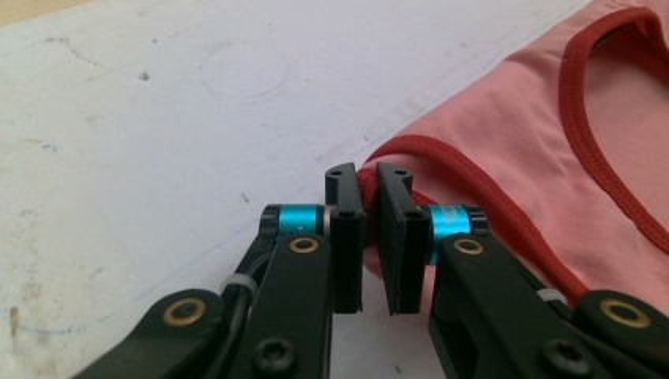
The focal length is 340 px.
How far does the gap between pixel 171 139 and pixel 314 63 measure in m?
0.09

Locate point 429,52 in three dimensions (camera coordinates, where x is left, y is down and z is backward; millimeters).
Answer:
(-61, -85, -214)

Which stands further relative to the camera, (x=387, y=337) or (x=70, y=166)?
(x=70, y=166)

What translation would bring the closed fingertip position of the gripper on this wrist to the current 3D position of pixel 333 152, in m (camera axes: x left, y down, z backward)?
(0.010, -0.024, -0.050)

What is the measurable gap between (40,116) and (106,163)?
50 mm

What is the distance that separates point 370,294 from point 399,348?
2.3 cm

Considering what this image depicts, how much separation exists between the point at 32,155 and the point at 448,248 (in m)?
0.18

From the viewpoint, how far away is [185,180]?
0.15m

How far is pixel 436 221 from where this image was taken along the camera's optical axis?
0.281ft

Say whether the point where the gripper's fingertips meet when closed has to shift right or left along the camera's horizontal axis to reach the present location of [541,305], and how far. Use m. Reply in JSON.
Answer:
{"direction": "right", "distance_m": 0.024}

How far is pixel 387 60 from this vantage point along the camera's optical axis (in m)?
0.21

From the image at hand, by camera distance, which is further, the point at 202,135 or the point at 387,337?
the point at 202,135

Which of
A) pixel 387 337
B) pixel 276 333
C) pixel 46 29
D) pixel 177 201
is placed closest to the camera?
pixel 276 333

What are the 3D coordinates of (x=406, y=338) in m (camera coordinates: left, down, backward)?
(-0.025, 0.051, -0.116)

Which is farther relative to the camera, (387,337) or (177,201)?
(177,201)

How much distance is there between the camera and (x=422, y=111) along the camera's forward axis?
18.3cm

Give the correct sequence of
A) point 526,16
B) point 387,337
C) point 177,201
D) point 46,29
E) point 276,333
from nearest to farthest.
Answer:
point 276,333
point 387,337
point 177,201
point 46,29
point 526,16

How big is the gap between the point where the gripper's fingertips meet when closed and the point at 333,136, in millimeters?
66

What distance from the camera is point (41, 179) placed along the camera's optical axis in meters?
0.14

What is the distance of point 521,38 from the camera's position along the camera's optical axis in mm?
232

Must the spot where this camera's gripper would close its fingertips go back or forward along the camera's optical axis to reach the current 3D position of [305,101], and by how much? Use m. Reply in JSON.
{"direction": "forward", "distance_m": 0.069}

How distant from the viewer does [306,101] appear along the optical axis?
0.18 meters

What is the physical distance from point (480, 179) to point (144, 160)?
14.2 centimetres

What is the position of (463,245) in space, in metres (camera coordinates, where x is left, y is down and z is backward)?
(-0.029, 0.013, -0.076)

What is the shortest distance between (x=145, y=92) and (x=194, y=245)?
0.10 m

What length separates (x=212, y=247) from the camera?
0.13 m

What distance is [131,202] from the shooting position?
141mm
